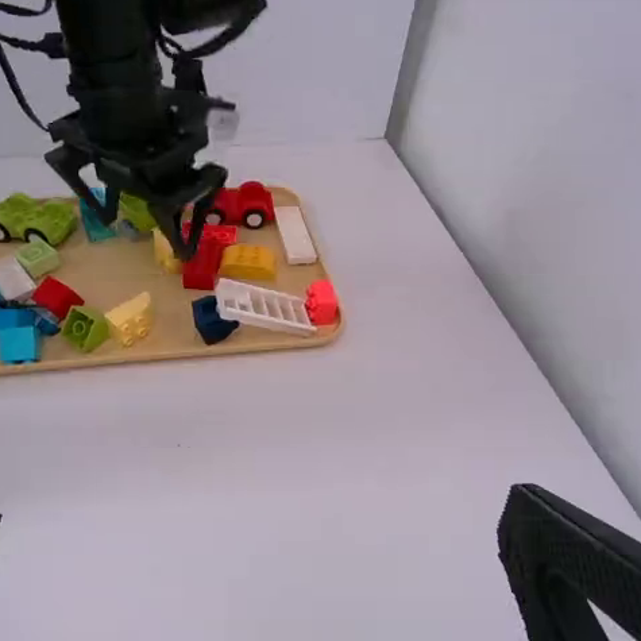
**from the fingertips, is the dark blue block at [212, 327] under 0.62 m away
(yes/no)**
Yes.

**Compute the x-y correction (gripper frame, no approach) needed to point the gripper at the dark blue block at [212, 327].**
Left: 0.036 m, then down: 0.143 m.

